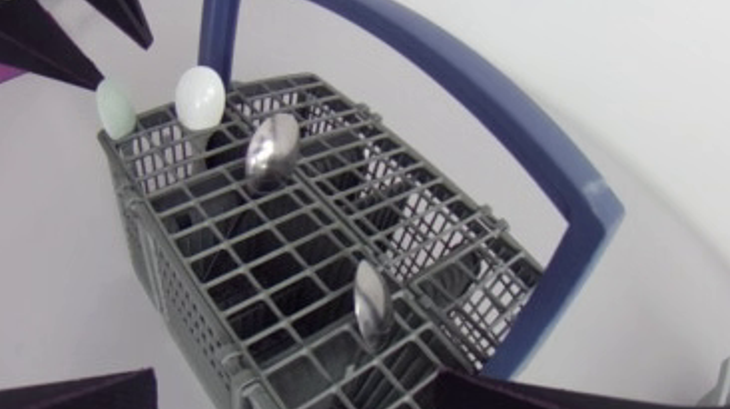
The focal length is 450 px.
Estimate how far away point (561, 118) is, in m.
0.58
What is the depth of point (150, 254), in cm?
23.1
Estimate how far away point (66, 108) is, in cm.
43.2
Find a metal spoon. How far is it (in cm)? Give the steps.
Location: (272, 156)
Endpoints: (272, 116), (272, 188)
Size in pixels = 188 - 116 = 72 px
Real size: about 3.2 cm
Distance = focal length * real size / size in pixels = 450 * 3.2 / 72 = 20.0 cm
